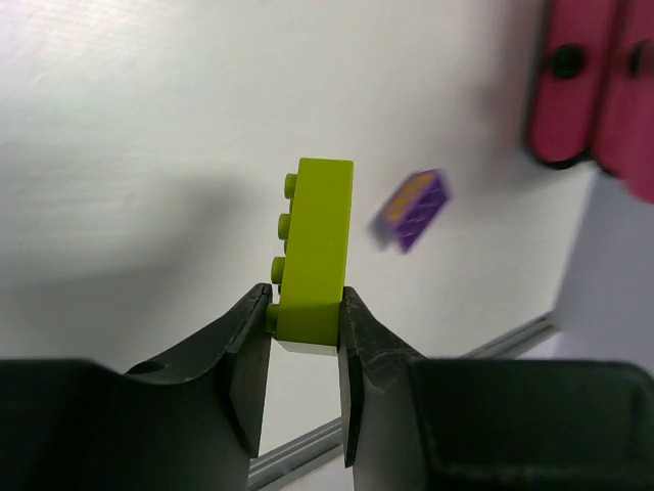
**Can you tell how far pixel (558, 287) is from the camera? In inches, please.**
25.4 inches

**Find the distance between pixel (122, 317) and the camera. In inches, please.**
8.0 inches

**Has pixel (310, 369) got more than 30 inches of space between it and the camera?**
no

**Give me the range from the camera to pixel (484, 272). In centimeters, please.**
45.4 centimeters

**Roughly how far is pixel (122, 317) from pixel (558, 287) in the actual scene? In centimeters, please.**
65.8 centimeters

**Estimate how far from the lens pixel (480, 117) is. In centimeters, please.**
35.3 centimeters

